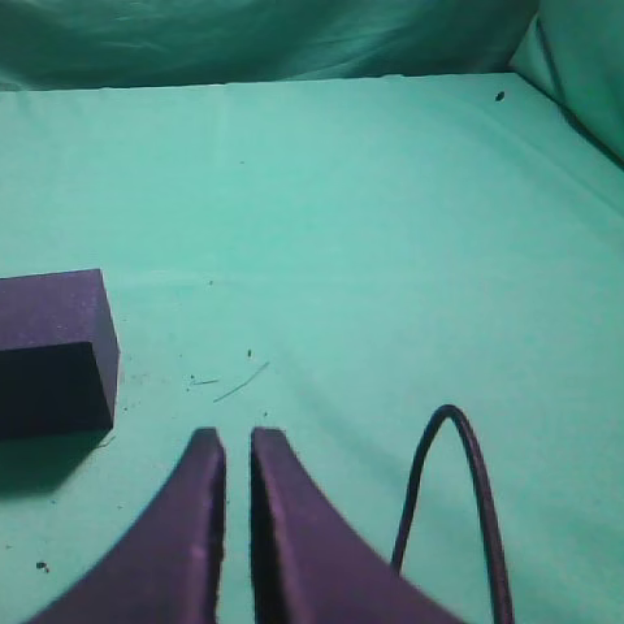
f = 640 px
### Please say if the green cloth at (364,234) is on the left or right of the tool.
Right

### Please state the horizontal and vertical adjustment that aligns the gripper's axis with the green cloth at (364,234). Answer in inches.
3.6 inches to the right; 2.6 inches down

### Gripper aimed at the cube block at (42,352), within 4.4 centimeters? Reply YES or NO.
NO

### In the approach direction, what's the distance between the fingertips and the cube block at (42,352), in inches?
Approximately 5.0 inches

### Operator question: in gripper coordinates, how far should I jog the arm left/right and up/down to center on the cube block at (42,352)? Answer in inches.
2.9 inches to the left; 2.3 inches down

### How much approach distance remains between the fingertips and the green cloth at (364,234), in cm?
Approximately 28.8 centimeters

